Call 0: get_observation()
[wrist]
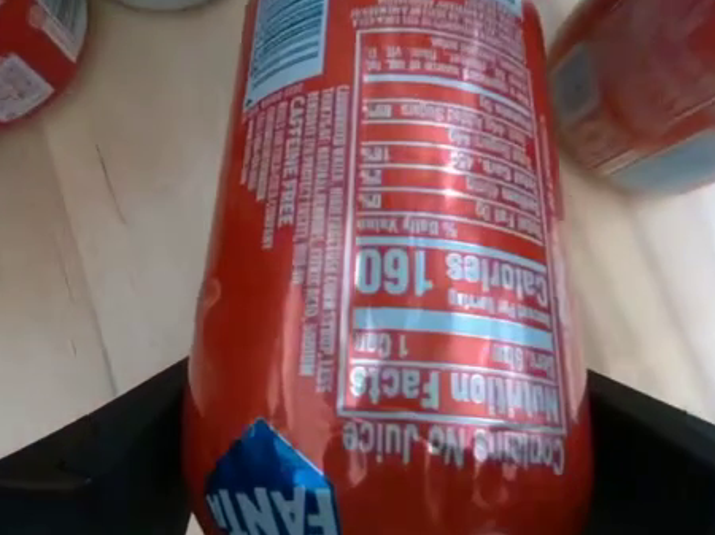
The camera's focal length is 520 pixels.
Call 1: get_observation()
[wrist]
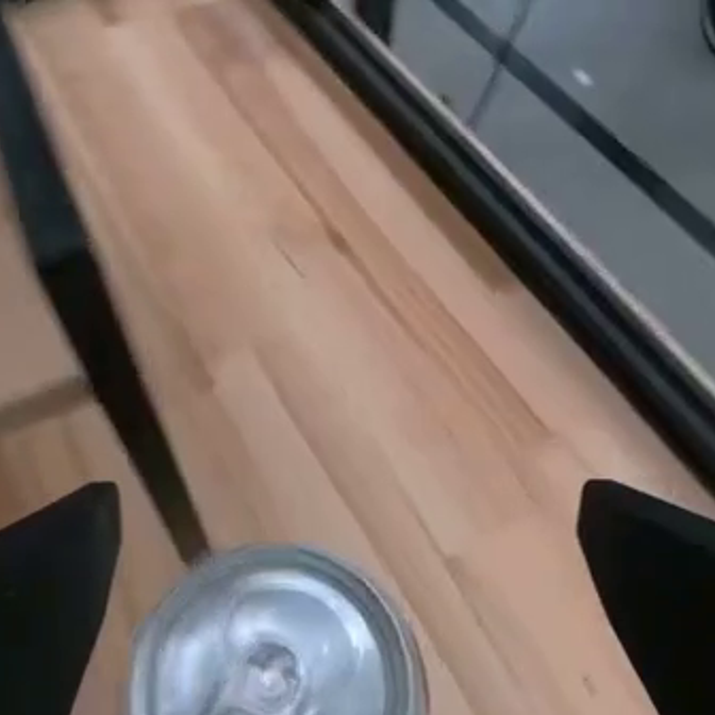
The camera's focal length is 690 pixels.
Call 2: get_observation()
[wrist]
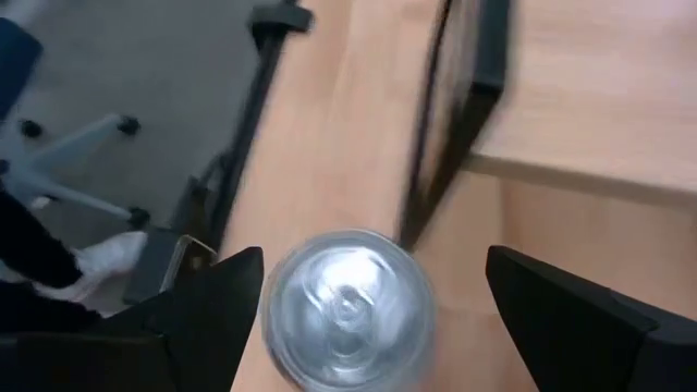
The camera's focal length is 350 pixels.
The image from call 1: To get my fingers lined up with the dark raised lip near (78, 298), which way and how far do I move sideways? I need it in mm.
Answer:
Roughly 48 mm to the left for the dark raised lip near (78, 298).
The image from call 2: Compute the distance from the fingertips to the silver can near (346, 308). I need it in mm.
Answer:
My estimate: 22 mm.
